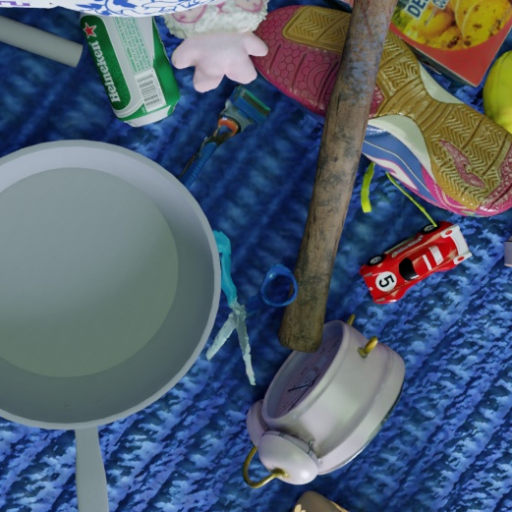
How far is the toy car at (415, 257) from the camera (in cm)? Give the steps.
Edges: (368, 288), (462, 234)
Real span across the view ~ 9.2 cm
Span in pixels = sqrt((462 - 368)**2 + (288 - 234)**2) = 108 px
Focal length ~ 900 px
Distance from the camera = focal length * real span / span in pixels = 900 * 9.2 / 108 = 76.7 cm
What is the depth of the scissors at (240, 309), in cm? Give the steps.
Edges: (292, 275), (246, 377)
Real span across the view ~ 8.8 cm
Span in pixels = sqrt((292 - 246)**2 + (377 - 275)**2) = 112 px
Distance from the camera = focal length * real span / span in pixels = 900 * 8.8 / 112 = 70.7 cm
